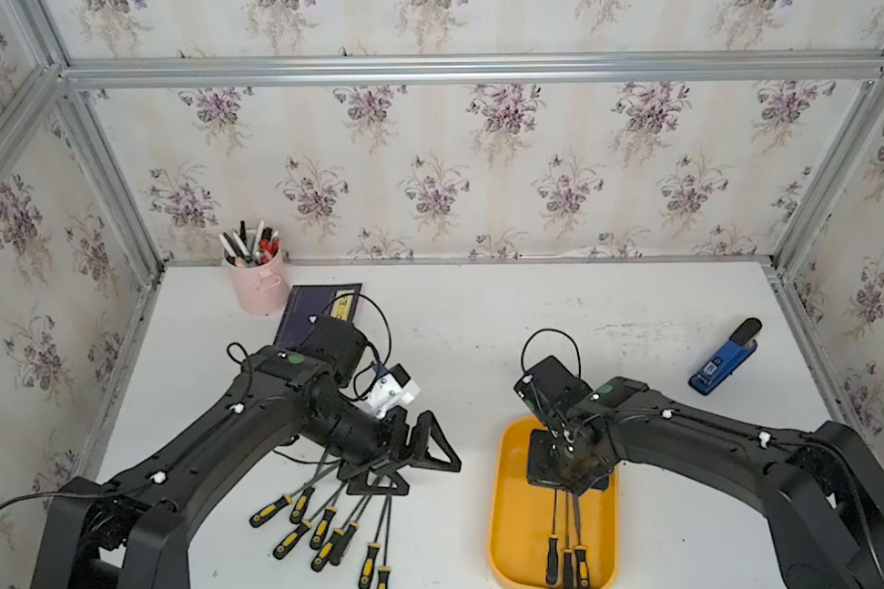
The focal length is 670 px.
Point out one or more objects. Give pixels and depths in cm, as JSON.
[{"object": "blue black stapler", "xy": [741, 343], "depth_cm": 105.7}, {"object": "pink pen cup", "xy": [256, 259], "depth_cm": 105.2}]
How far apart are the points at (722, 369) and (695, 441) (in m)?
0.54
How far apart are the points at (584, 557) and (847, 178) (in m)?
0.76
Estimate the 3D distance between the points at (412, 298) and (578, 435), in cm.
57.2
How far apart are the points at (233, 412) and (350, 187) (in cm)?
67.4
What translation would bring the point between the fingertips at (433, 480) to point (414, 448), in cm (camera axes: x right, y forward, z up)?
-1.9, -9.0, 5.5
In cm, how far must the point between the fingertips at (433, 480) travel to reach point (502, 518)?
16.8
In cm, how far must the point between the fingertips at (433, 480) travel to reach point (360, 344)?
18.9
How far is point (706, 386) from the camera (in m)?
1.04
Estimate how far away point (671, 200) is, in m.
1.19
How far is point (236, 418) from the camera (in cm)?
55.4
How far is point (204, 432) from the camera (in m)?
0.53
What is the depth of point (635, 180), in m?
1.16
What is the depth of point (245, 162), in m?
1.11
